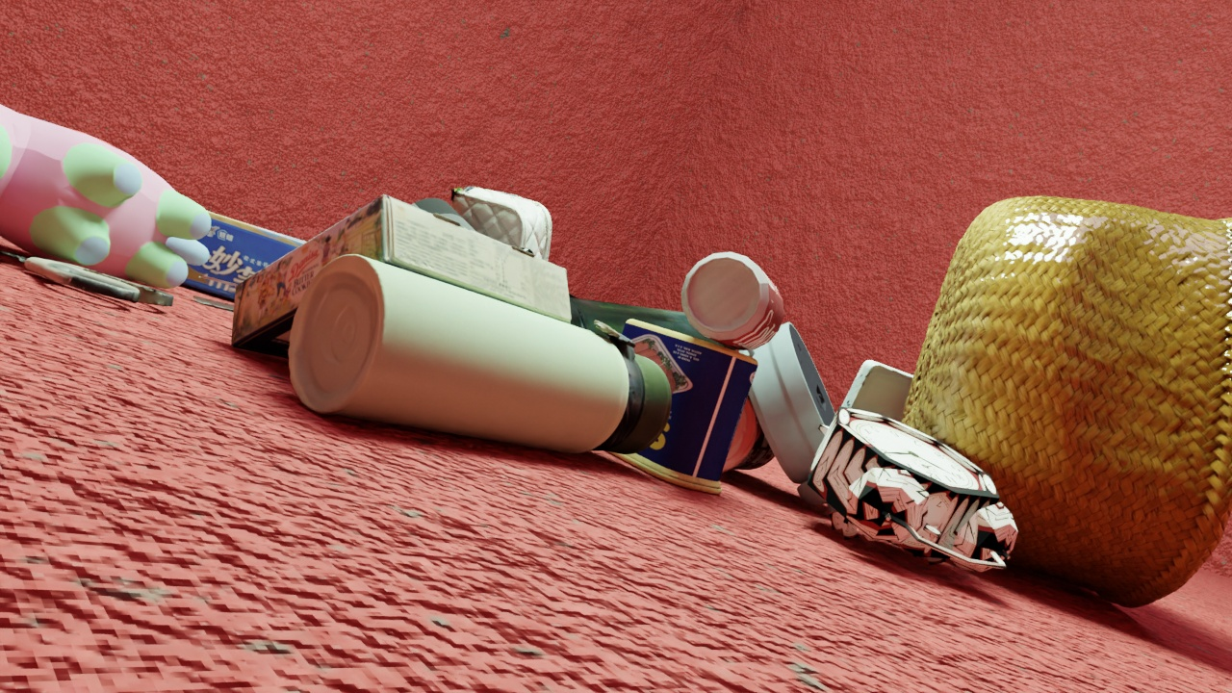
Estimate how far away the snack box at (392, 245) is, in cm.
53.1
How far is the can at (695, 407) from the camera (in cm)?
61.1
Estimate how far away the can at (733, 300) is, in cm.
57.0
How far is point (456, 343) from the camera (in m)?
0.450
